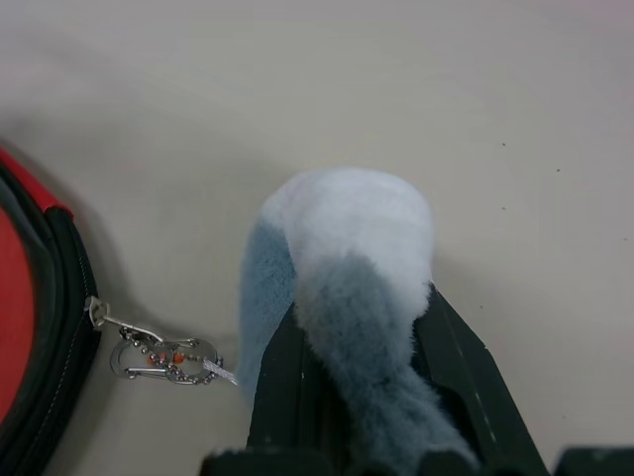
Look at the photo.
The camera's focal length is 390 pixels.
camera-nearest of the zip at pixel (96, 311) and the point at (410, 220): the point at (410, 220)
camera-nearest of the point at (46, 211) and the point at (288, 339): the point at (288, 339)
camera-nearest of the fluffy grey-white pom-pom at pixel (342, 258) and the point at (184, 315): the fluffy grey-white pom-pom at pixel (342, 258)
camera depth of the point at (22, 382): 11 cm
